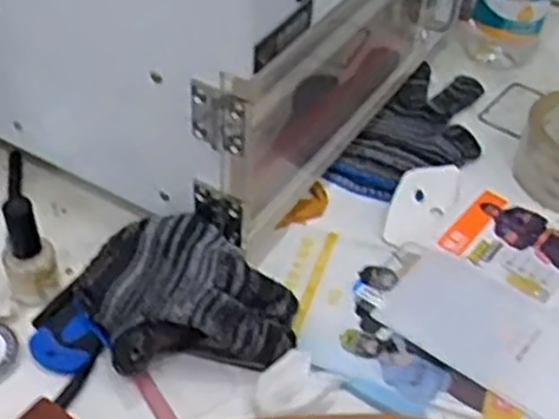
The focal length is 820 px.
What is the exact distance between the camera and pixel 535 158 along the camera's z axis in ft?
2.011

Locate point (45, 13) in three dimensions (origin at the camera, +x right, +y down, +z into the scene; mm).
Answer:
(-142, -119, 501)

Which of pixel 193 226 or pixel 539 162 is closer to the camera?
pixel 193 226

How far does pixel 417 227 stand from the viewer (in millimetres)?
602

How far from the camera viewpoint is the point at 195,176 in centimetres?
51.5

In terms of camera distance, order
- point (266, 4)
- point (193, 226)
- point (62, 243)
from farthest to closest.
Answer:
point (62, 243) → point (193, 226) → point (266, 4)

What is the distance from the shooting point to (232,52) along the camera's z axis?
0.438 metres

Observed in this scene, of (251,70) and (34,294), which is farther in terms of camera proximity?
(34,294)

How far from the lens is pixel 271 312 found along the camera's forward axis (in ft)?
1.644

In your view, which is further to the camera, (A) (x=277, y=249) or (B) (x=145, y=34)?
(A) (x=277, y=249)

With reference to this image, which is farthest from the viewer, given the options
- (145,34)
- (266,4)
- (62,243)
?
(62,243)

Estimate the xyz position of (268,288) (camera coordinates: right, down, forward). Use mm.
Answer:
(-6, 48, 494)

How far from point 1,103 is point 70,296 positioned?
0.157 meters

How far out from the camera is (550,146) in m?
0.606

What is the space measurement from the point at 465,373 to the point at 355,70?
30.9cm

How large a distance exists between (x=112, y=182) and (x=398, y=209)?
0.687 feet

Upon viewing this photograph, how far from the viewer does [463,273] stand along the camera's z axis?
1.842ft

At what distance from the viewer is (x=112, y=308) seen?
494mm

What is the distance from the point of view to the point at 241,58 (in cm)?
43.7

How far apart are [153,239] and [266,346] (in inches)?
3.85

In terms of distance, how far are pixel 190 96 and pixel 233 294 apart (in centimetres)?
11.8

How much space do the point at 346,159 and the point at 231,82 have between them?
0.705 feet

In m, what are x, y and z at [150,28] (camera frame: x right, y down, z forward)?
(-0.072, -0.101, 0.461)
